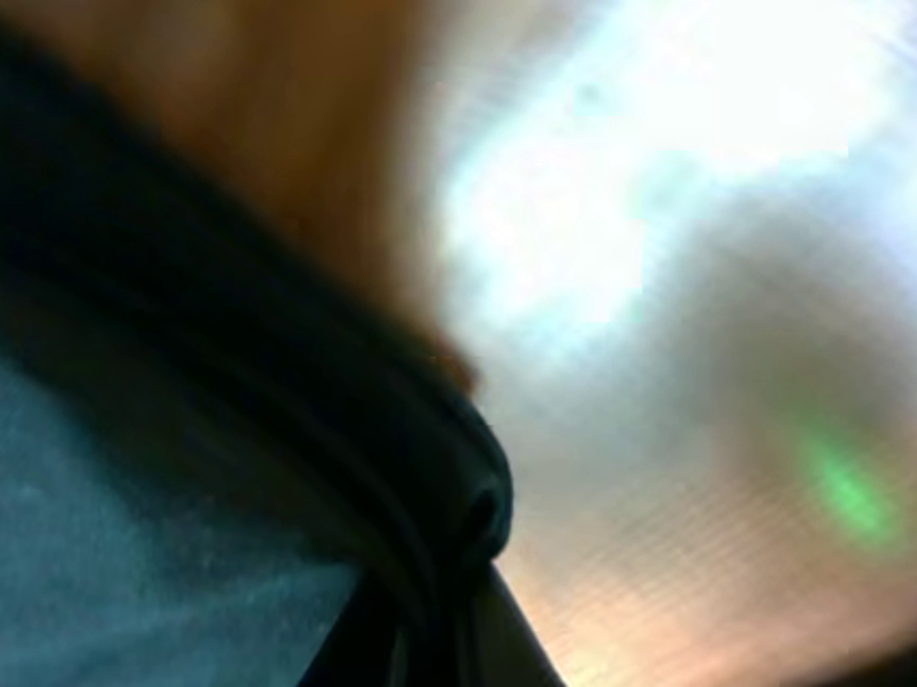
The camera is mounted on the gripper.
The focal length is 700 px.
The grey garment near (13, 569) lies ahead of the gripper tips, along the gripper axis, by 1.2 cm.
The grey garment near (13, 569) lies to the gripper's left.
